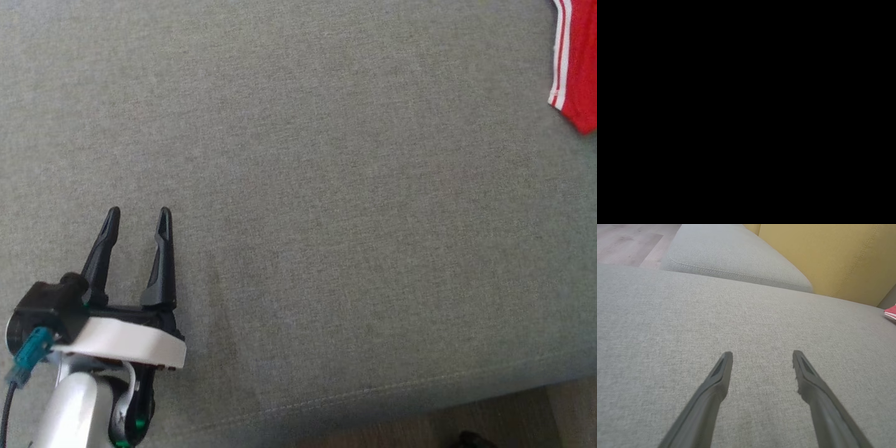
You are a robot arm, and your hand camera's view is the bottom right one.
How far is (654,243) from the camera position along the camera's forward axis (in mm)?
1594

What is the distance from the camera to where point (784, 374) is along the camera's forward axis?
0.153 metres

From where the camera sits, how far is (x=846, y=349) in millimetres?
207

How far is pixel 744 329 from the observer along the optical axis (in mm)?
193

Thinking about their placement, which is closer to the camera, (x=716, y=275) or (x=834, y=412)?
(x=834, y=412)

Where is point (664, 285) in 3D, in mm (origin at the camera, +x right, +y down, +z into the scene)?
(-123, -75, 243)

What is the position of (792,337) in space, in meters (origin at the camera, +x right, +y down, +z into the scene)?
(0.062, 0.002, 0.199)

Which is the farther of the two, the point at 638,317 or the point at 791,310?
the point at 791,310

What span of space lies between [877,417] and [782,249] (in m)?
1.021

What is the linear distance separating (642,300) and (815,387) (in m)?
0.218

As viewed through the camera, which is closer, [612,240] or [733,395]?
[733,395]

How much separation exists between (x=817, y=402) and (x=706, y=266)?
491 mm

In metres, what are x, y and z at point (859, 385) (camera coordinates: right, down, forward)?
(0.131, 0.058, 0.161)

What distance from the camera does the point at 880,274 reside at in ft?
1.715

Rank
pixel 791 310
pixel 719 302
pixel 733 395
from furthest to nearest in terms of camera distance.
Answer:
pixel 791 310, pixel 719 302, pixel 733 395

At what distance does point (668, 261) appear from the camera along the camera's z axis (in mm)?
465

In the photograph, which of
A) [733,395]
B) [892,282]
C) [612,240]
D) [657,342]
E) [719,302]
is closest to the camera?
[733,395]

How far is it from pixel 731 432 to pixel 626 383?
0.087 m

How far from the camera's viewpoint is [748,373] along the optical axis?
14.5 centimetres

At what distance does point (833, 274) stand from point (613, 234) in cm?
203.3

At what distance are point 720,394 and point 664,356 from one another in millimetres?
88

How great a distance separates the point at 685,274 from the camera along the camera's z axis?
1.012 ft

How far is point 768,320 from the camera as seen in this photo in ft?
0.718
